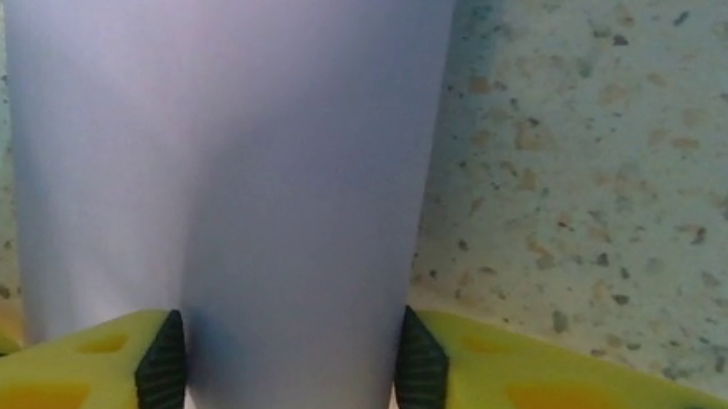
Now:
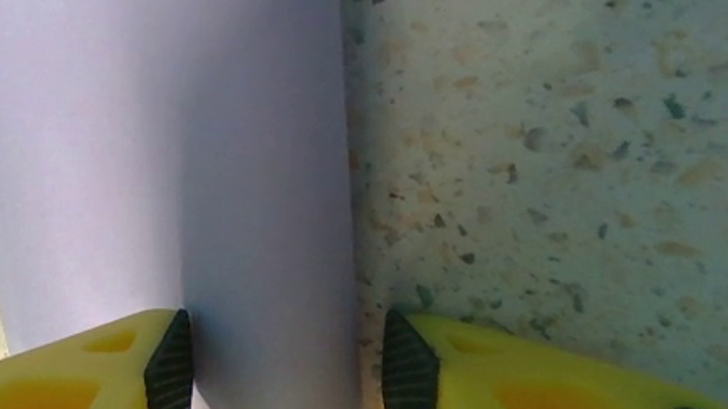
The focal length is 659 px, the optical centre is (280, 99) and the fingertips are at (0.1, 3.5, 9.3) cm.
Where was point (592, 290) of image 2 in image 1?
out of view
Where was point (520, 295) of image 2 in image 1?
[663, 344]
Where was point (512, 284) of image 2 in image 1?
[658, 332]
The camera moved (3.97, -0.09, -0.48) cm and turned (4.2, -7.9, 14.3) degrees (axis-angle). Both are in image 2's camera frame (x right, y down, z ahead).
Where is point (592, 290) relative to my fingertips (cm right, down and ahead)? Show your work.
Match in image 1: out of view, so can't triangulate
Estimated depth ≈ 7.7 cm
Right of the camera = (x - centre x) · depth / focal length = (592 - 280) · 7.7 / 659 = 3.6 cm
Down from the camera = (y - centre y) · depth / focal length = (290 - 99) · 7.7 / 659 = 2.2 cm
From the fingertips = (right, down, depth) - fingertips = (3.6, 2.2, 7.7) - (0.1, 3.5, 9.3) = (3.5, -1.3, -1.6) cm
If I closed now, would that point be between the fingertips? maybe
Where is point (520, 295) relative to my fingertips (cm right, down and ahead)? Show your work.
Match in image 1: (663, 344)
Lens distortion: small
With the camera's turn undone = (663, 344) rotated by (-4.2, 7.9, -14.3) degrees = (873, 300)
Parallax in x = 873 - 520 = 353 px
Pixels from centre = 873 - 280 = 593 px
Depth = (focal length · move right - pixels from centre · move ahead) / parallax = (659 · 3.97 - 593 · (-0.48)) / 353 = (2616.23 - (-284.64)) / 353 = 2900.87 / 353 = 8.2 cm
Right of the camera = (x - centre x) · depth / focal length = (520 - 280) · 8.2 / 659 = 3.0 cm
Down from the camera = (y - centre y) · depth / focal length = (295 - 99) · 8.2 / 659 = 2.4 cm
From the fingertips = (right, down, depth) - fingertips = (3.0, 2.4, 8.2) - (0.1, 3.5, 9.3) = (2.9, -1.1, -1.1) cm
If I closed now, would that point be between the fingertips? maybe
